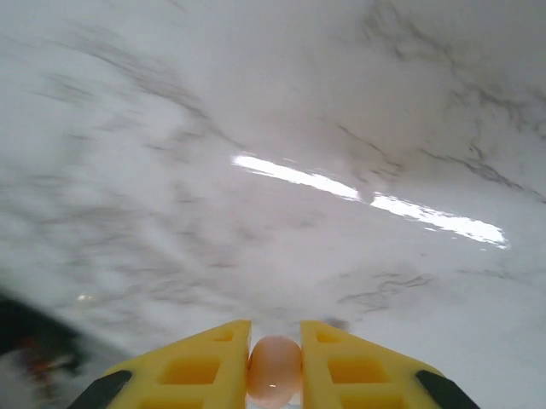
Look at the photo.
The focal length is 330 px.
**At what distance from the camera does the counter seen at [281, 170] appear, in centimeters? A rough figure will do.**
~14cm.

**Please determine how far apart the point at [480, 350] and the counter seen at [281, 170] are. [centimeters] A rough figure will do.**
~11cm.

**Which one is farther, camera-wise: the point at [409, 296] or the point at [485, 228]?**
The point at [409, 296].

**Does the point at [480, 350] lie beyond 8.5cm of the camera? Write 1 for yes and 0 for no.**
1

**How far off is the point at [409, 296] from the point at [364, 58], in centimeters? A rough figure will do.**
~10cm.

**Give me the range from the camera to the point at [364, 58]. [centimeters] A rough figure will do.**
~11cm.

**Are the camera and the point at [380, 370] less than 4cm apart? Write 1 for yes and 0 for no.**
0

